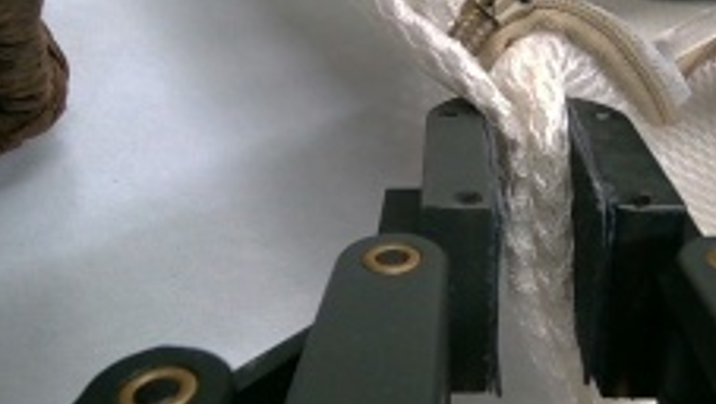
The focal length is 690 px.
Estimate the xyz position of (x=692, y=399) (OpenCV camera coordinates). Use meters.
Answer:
(0.032, 0.019, 0.064)

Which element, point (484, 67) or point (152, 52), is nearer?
point (484, 67)

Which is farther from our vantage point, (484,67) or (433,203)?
(484,67)

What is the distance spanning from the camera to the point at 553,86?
0.305 ft

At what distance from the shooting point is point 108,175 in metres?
0.112

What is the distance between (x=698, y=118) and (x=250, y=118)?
3.94 inches

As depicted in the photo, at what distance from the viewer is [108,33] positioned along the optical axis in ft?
0.403

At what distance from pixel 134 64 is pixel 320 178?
3.7 centimetres

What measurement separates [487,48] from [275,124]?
0.045m

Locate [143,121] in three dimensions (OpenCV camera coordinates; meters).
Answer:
(-0.035, -0.014, 0.118)

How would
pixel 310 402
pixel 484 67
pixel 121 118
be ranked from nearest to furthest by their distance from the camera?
1. pixel 310 402
2. pixel 484 67
3. pixel 121 118

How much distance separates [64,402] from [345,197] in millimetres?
51

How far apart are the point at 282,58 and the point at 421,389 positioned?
0.091m

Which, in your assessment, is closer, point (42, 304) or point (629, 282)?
point (629, 282)

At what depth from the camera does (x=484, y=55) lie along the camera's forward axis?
0.310 feet

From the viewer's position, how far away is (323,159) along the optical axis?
4.88 inches

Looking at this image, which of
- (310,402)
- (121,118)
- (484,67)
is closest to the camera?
(310,402)

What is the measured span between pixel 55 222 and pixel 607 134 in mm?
80

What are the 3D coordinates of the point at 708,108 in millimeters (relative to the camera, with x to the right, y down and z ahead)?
(82, -22, 150)

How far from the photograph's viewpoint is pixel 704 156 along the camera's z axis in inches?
5.67

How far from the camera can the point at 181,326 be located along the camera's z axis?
0.346ft

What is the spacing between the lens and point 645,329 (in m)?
0.073

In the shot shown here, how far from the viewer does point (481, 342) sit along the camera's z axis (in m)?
0.075
